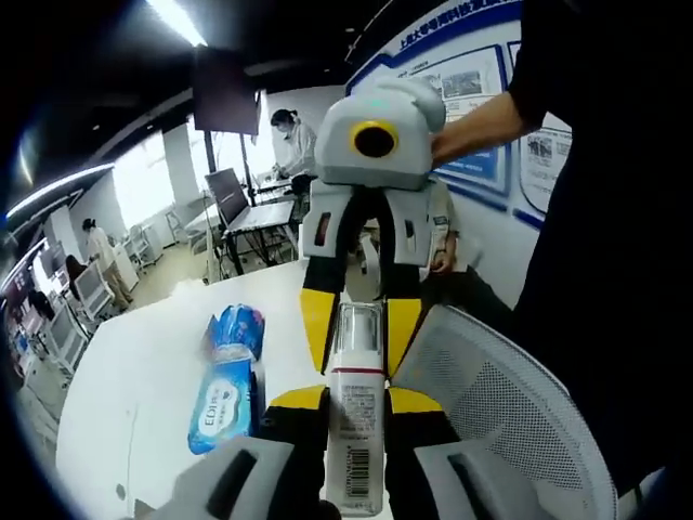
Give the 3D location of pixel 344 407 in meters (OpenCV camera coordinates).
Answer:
(-0.005, 0.058, 0.094)

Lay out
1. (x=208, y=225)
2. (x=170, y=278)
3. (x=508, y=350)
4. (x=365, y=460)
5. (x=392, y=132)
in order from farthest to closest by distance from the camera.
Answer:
(x=170, y=278) → (x=208, y=225) → (x=508, y=350) → (x=392, y=132) → (x=365, y=460)

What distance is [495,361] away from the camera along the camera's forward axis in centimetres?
21.1

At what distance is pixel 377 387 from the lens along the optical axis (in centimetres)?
10.2

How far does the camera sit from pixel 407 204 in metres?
0.148

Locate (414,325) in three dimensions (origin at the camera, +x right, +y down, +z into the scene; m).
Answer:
(0.033, 0.025, 0.126)

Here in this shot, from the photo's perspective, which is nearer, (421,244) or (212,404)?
(421,244)

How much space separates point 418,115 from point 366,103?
30 mm

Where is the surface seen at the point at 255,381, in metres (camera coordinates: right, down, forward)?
(-0.176, 0.175, 0.342)

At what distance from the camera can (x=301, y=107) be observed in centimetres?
281.0

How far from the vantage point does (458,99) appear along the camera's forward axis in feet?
3.421

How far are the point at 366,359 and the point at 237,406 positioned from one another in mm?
295

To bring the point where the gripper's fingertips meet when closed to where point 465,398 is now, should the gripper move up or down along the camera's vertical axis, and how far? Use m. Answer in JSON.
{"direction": "down", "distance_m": 0.095}

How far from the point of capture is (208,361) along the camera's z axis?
1.187 feet

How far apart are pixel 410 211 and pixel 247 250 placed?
8.916 ft

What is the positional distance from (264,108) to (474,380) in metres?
4.021

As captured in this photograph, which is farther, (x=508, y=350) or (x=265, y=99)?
(x=265, y=99)

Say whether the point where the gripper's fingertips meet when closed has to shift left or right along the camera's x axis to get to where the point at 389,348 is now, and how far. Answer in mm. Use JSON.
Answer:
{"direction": "right", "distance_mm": 21}

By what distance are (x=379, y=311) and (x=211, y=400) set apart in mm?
344

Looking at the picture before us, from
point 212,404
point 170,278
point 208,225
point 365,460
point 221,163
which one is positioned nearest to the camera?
point 365,460

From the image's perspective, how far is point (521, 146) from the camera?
0.850 meters

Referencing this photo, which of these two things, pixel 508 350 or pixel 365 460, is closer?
pixel 365 460

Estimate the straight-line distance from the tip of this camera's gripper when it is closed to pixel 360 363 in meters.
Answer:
0.020

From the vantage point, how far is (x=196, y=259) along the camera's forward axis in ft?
8.980

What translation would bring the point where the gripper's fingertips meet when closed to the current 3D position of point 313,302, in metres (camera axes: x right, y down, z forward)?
(-0.022, -0.038, 0.004)

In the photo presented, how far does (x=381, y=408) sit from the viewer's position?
96 millimetres

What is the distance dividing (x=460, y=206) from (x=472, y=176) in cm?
29.4
